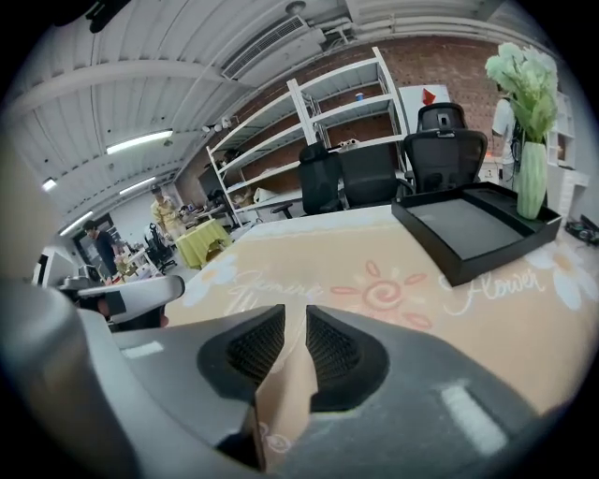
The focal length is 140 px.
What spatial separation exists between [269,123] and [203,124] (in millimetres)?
2111

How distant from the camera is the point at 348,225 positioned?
0.296 meters

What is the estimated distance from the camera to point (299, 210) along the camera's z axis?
8.219ft

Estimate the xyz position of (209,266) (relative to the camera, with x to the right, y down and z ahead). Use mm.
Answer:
(-233, 81, 342)

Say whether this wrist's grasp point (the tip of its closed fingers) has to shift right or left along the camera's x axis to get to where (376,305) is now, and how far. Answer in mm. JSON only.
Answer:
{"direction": "right", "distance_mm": 93}

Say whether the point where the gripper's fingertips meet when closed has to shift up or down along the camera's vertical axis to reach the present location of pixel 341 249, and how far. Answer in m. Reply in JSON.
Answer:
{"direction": "up", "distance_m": 0.030}

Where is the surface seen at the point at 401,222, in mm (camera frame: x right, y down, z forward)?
(200, -26, 230)

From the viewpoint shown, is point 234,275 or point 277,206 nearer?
point 234,275

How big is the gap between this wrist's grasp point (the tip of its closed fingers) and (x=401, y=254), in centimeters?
17.2

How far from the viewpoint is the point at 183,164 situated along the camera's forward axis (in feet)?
12.232

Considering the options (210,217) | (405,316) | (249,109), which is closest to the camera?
(405,316)

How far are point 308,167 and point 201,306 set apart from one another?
4.672 ft

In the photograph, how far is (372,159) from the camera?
3.570 ft

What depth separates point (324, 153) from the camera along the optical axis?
3.783ft

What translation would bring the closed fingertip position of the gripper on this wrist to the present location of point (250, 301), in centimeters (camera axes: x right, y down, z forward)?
(-6.1, 4.5, 8.8)

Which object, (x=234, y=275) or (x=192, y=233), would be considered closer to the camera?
(x=234, y=275)

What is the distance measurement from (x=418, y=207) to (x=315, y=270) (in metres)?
0.268

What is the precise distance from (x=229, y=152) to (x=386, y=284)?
296.5 cm

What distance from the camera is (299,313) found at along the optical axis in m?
0.154

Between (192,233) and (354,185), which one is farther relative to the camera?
(192,233)

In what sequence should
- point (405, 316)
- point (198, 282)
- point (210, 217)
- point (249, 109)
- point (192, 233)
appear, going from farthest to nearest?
point (210, 217) > point (249, 109) > point (192, 233) > point (198, 282) > point (405, 316)

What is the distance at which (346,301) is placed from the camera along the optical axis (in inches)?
5.81

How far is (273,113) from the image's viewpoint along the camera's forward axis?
165.6cm

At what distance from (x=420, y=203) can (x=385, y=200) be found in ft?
3.578

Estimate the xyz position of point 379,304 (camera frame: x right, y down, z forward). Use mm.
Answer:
(89, 73, 129)

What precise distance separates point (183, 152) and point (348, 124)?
15.780 feet

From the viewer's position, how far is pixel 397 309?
0.380 feet
